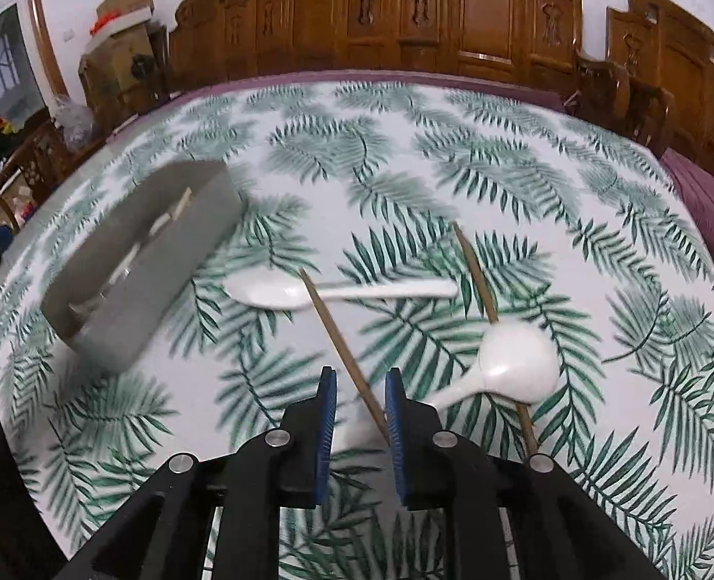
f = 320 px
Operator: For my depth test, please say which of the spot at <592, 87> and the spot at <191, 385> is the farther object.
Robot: spot at <592, 87>
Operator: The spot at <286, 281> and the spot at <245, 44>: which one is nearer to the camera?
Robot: spot at <286, 281>
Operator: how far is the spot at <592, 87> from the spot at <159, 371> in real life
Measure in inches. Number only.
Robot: 40
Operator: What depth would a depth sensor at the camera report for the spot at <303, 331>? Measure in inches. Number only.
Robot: 8
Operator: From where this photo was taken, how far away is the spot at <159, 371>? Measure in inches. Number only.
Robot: 7
